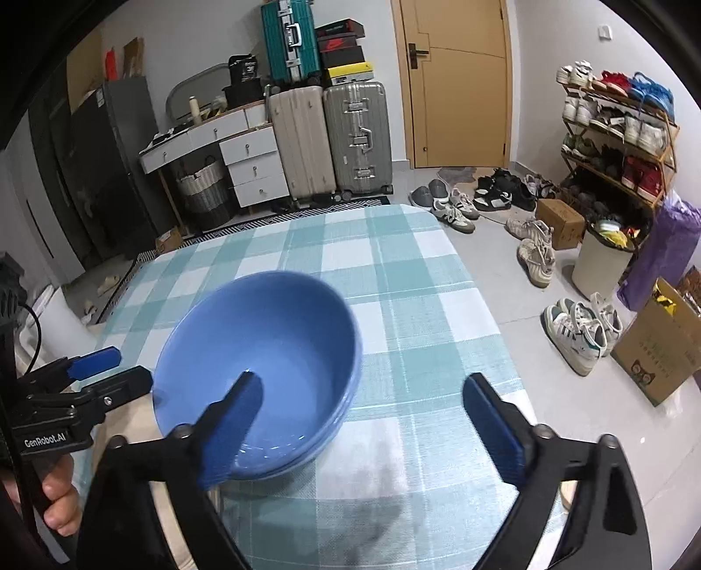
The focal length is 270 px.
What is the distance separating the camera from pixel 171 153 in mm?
1384

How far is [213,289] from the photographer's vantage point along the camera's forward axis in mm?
414

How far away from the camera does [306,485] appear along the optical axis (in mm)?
204

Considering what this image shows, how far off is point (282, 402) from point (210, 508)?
202mm

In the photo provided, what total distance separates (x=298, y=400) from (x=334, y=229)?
1.216 ft

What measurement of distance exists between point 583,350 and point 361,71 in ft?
6.432

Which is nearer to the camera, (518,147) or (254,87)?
(254,87)

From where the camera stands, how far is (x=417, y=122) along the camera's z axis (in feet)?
6.656

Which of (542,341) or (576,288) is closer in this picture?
(542,341)

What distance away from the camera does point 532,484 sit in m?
0.047

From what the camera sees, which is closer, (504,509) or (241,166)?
(504,509)

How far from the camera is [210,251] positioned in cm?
52.0

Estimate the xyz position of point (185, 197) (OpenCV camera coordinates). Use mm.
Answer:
(-1428, -839, 1683)

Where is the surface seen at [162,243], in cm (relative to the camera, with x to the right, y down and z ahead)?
(-162.5, -47.4, 168.5)

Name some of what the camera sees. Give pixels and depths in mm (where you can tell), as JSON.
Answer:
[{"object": "closed wooden door", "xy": [458, 83], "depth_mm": 1768}, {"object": "beige ribbed suitcase", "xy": [302, 145], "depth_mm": 1507}, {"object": "silver ribbed suitcase", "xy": [357, 136], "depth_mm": 1489}, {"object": "teal hard-shell suitcase", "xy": [289, 39]}, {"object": "brown cardboard box", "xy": [657, 346]}]

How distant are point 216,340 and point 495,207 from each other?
5.755ft

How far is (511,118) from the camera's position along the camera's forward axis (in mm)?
1986

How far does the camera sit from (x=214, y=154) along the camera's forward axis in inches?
70.82
